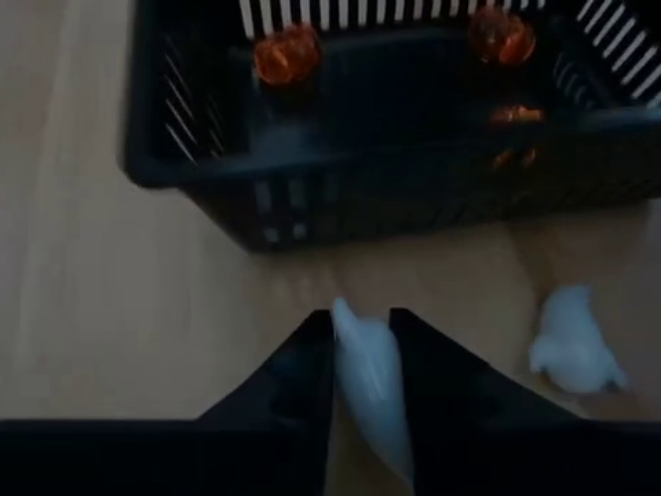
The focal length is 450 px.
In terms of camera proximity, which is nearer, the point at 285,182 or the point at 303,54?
the point at 285,182

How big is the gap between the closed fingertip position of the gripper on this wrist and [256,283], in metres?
0.03

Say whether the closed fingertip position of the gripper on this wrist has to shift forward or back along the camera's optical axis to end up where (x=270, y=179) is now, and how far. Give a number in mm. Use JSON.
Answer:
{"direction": "back", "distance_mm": 24}

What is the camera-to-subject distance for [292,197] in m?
0.09

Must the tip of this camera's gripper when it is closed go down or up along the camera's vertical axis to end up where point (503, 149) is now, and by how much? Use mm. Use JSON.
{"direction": "up", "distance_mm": 38}

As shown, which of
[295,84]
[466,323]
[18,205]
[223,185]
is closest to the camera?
[223,185]

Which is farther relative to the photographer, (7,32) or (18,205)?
(7,32)

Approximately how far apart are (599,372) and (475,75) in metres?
0.11

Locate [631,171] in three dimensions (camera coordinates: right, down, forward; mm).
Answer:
(75, -19, 114)

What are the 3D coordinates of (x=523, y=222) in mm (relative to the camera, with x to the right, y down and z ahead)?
(57, -8, 135)

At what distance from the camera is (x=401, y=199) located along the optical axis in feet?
0.34

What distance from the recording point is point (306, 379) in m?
0.07

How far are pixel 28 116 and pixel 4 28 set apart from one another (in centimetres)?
5.8

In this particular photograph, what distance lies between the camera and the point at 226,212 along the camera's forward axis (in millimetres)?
96

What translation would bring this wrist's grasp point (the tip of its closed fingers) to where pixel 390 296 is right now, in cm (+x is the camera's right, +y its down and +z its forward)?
(0.9, -0.6, 1.3)

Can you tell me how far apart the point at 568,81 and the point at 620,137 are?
0.08 meters

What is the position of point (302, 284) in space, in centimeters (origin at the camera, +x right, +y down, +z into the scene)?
(-0.8, 1.0, 12.6)

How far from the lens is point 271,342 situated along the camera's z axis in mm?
118

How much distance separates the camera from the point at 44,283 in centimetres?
12.6

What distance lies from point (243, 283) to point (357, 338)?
1.75 inches

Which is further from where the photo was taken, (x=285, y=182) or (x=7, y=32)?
(x=7, y=32)

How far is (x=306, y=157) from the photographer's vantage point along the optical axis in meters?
0.09

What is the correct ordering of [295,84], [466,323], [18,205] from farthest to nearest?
[295,84] → [18,205] → [466,323]

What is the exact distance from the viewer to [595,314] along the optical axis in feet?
0.41

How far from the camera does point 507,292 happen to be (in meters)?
0.12

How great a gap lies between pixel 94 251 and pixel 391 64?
0.405 feet

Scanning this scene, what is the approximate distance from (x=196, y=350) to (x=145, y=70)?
0.225 feet
